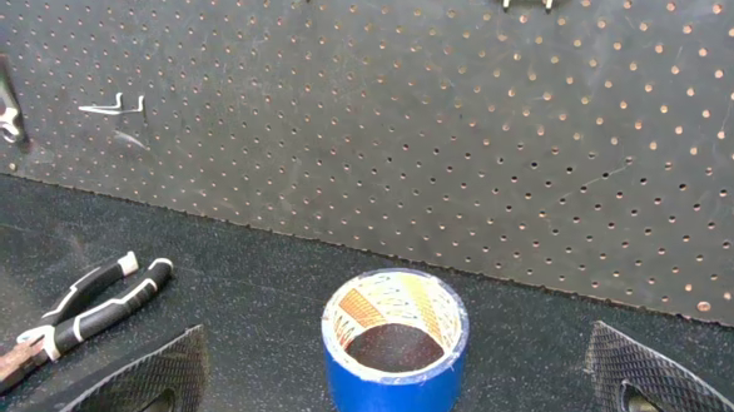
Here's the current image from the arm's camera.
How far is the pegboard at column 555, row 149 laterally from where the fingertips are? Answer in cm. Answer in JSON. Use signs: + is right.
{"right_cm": 11.5}

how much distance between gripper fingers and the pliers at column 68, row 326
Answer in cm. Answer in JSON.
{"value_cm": 29.2}

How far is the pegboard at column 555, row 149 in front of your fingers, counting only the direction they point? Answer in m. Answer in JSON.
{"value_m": 0.224}

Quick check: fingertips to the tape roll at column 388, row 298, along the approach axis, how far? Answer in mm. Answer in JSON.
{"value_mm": 138}

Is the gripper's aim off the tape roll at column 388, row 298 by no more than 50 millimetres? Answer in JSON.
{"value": false}

